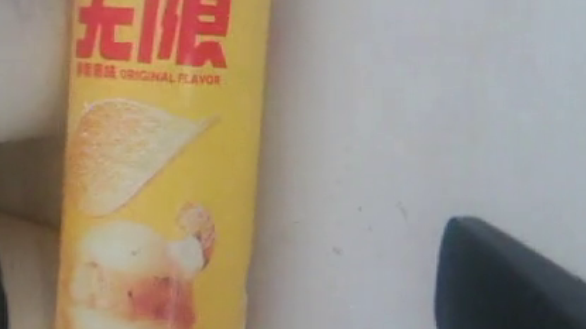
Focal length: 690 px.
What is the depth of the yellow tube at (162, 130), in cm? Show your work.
Physical size: about 5.8 cm
Opposite edges: (67, 123), (259, 138)
Apparent size = sqrt((259 - 67)^2 + (138 - 123)^2) = 193 px
Distance from the camera = focal length * physical size / apparent size = 690 * 5.8 / 193 = 20.7 cm
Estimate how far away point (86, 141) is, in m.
0.202
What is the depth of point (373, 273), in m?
0.240
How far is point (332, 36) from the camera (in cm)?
24.6
